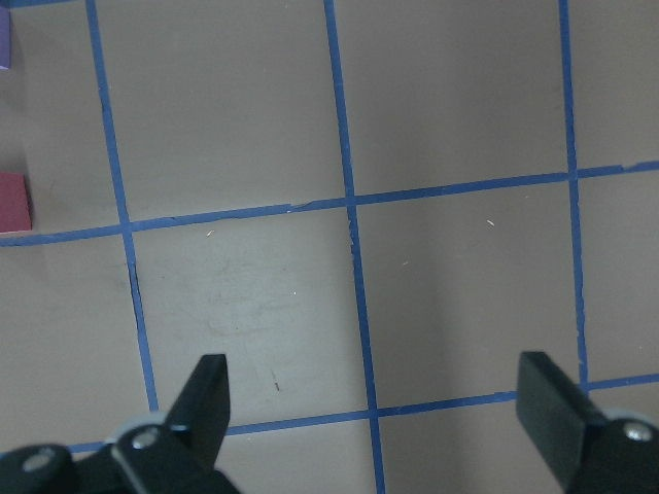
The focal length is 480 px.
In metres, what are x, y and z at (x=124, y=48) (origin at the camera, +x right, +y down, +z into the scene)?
(-0.218, -0.201, 0.490)

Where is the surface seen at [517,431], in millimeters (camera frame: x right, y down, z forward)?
(204, 212, 545)

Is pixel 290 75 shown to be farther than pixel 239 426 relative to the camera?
No

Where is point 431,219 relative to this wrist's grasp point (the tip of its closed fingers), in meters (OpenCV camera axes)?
(0.089, -0.066, 0.357)

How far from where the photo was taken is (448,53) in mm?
498

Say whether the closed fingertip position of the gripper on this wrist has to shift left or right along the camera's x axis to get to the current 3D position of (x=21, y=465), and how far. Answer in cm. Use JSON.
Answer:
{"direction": "left", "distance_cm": 7.1}

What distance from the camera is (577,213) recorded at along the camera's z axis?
1.705ft

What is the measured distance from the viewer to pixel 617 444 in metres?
0.095

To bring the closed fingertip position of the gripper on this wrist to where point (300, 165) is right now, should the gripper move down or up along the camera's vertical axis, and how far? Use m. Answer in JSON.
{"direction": "up", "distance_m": 0.123}

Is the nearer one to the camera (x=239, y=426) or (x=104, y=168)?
(x=104, y=168)

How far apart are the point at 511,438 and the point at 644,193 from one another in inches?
12.12

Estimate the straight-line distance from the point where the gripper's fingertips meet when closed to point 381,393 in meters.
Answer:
0.399

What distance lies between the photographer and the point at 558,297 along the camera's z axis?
1.737 feet

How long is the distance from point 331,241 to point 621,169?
1.054ft

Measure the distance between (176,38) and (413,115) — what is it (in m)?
0.255

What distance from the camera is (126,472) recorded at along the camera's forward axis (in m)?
0.089

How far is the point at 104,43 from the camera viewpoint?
489mm

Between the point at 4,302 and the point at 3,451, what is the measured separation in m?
0.170

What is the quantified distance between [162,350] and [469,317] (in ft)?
1.107

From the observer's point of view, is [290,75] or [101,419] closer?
[290,75]

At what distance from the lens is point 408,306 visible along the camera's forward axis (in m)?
0.526

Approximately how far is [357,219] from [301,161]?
3.39 inches

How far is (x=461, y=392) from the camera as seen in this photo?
21.19 inches

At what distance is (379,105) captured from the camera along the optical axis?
0.502 m

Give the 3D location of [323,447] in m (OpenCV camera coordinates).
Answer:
(-0.016, 0.227, 0.541)
